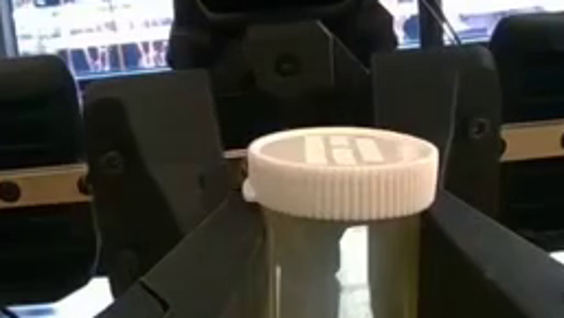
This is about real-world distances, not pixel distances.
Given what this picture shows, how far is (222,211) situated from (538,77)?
0.12 meters

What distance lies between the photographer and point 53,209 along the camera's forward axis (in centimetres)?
17.9

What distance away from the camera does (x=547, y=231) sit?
0.20 m

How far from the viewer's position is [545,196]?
0.20 metres

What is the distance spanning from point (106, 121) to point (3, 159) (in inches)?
1.26

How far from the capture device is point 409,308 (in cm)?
10.0

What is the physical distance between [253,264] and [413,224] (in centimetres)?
2.4

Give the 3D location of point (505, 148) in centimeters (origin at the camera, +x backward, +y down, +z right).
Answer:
(-19.1, -0.3, 6.0)

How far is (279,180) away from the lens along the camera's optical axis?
0.09 metres

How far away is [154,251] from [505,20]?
0.354ft

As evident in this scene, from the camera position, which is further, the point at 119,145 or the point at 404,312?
the point at 119,145

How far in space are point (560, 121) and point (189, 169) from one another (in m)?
0.10

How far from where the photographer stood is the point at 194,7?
0.630ft

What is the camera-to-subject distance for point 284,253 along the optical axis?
0.10 metres

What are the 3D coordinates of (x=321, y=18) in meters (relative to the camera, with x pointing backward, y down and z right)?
(-0.195, -0.039, 0.011)

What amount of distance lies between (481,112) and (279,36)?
2.14 inches

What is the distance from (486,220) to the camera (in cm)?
9.4

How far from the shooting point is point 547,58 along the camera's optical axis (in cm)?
18.5

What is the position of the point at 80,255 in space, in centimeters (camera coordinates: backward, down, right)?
(-18.3, 2.4, -5.1)
